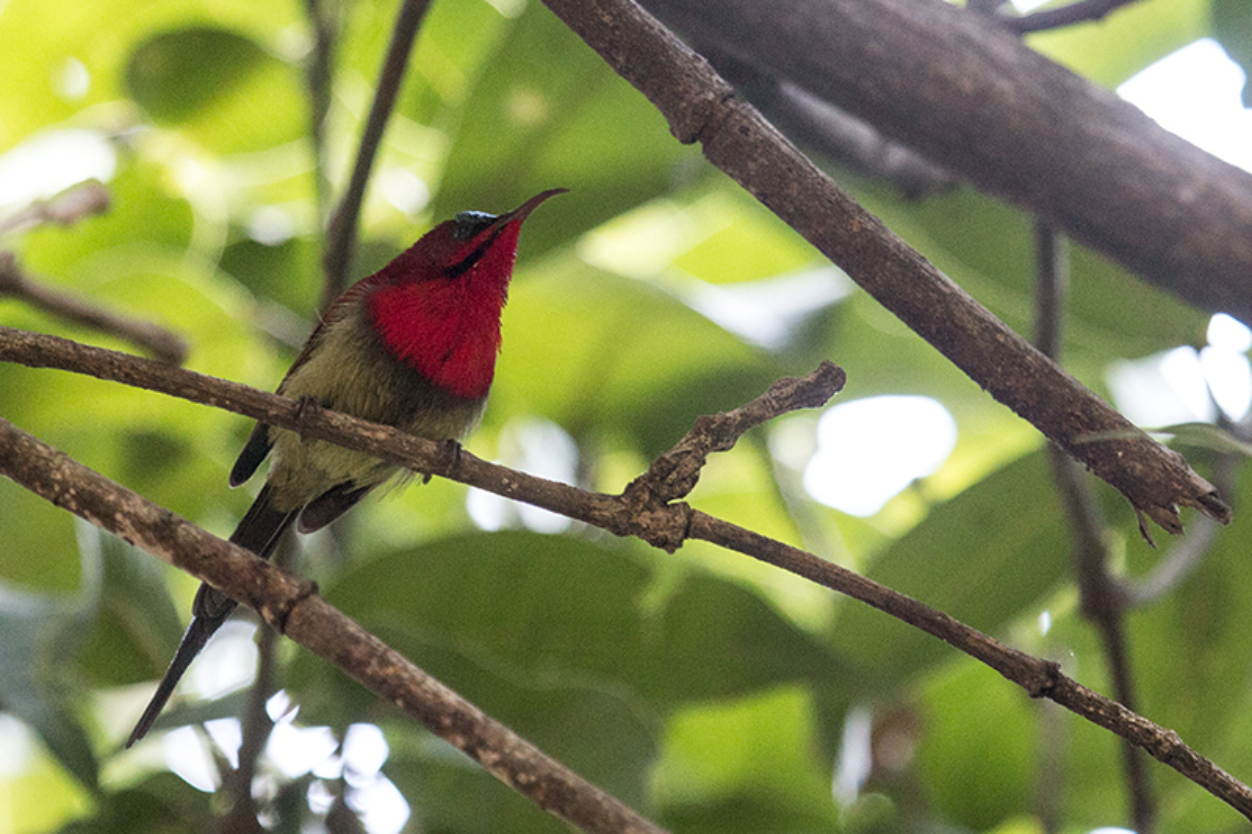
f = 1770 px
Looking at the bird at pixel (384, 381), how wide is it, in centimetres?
about 3.1 centimetres
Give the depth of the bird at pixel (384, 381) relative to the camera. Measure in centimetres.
about 30.3 centimetres
